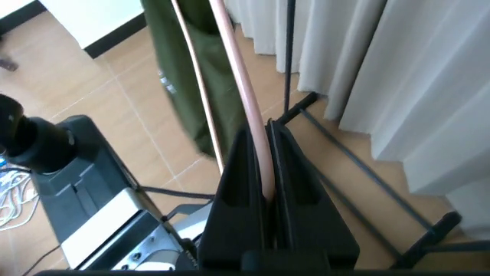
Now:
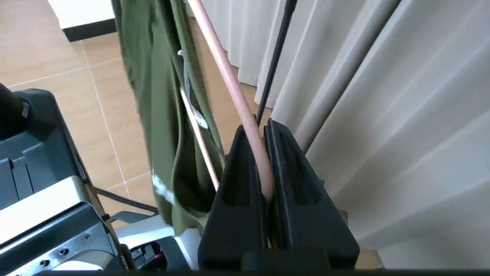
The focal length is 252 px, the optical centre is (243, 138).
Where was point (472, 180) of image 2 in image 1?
out of view
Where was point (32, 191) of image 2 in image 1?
[96, 208]
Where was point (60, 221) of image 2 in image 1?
[127, 229]
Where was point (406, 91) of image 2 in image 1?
[449, 15]
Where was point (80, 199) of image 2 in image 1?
[138, 207]
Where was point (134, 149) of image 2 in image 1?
[175, 144]
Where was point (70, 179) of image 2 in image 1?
[124, 191]
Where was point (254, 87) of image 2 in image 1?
[273, 56]
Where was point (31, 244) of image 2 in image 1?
[109, 253]
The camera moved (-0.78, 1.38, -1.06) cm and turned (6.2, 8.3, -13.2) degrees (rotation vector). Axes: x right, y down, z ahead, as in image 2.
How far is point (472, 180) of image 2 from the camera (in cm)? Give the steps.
Same point in image 1: out of view, so can't triangulate
Depth by eye ≈ 61.3 cm
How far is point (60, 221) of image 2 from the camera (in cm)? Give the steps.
Same point in image 1: (127, 229)
Lens distortion: small
Corrected for the turn = (127, 229) rotated by (-6.2, -8.3, 13.2) degrees = (49, 233)
Parallax in y = 233 - 221 = 12 px
Pixels from centre = 233 - 138 = 95 px
Depth = (focal length * move down - pixels from centre * move ahead) / parallax = (252 * 1.38 - 95 * (-1.06)) / 12 = (347.76 - (-100.7)) / 12 = 448.46 / 12 = 37.4 cm
